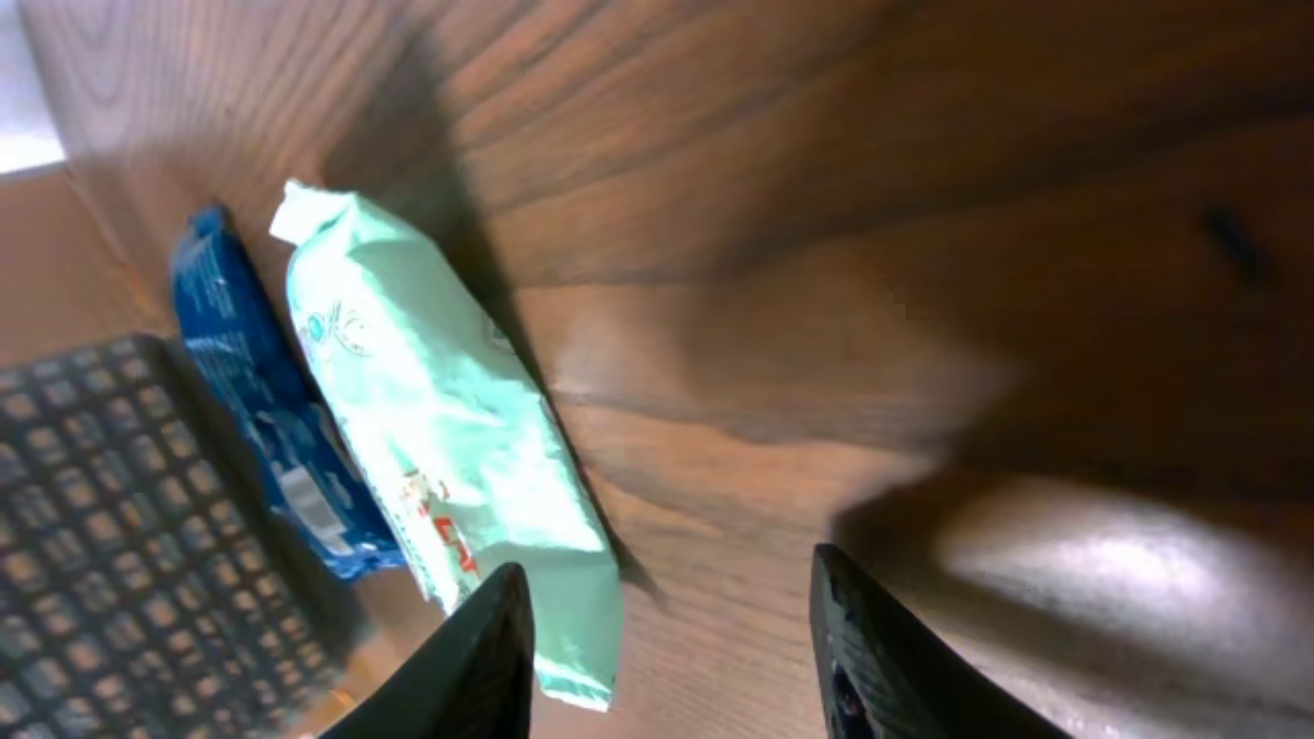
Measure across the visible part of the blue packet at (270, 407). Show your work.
Actual size: about 17.7 cm
Edge pixels: (183, 239), (358, 576)
Size in pixels = sqrt((358 - 183)^2 + (576 - 239)^2) = 380 px
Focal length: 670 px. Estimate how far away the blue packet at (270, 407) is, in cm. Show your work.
Distance = focal length * actual size / size in pixels = 670 * 17.7 / 380 = 31.2 cm
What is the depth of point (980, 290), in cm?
6.4
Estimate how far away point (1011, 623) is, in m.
0.079
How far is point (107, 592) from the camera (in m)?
0.475
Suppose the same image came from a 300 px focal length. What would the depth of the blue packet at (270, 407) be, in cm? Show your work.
Distance = focal length * actual size / size in pixels = 300 * 17.7 / 380 = 14.0 cm
